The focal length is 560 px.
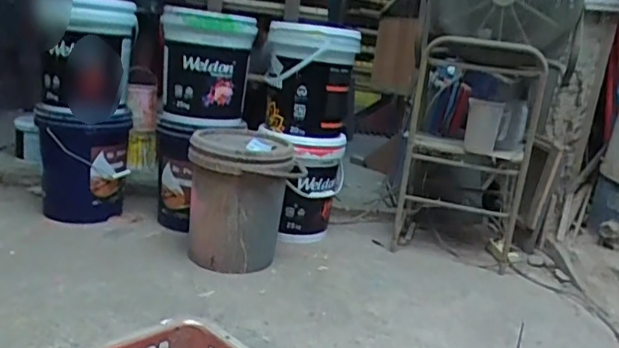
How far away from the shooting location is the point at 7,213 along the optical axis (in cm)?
178.4

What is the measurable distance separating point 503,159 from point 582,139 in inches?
33.77

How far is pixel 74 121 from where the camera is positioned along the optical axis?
5.527 ft

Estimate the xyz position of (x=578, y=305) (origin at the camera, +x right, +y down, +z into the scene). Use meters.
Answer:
(0.834, 0.407, 1.734)

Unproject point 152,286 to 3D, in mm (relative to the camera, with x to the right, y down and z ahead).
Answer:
(-415, 298, 1482)

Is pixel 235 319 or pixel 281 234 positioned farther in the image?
pixel 281 234

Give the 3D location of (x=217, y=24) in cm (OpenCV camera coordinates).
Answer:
(-28.1, -45.8, 171.7)

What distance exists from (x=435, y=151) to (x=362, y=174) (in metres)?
0.985

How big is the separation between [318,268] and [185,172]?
512mm

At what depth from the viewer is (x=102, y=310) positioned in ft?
4.430

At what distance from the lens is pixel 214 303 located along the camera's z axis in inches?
55.32

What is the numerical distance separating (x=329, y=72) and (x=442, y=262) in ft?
2.402

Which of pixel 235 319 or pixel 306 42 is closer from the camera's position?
pixel 235 319

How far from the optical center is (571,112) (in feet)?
8.179

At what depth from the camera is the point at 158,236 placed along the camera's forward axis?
1783mm

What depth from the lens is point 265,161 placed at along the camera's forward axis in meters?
1.490

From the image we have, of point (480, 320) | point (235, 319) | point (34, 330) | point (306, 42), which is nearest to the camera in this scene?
point (34, 330)

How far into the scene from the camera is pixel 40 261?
1.515 meters

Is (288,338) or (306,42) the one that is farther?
(306,42)

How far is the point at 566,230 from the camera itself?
2.125 metres

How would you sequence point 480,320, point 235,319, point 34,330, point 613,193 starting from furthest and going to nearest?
point 613,193, point 480,320, point 235,319, point 34,330

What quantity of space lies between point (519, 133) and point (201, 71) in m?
1.235

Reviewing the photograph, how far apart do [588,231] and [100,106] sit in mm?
1811
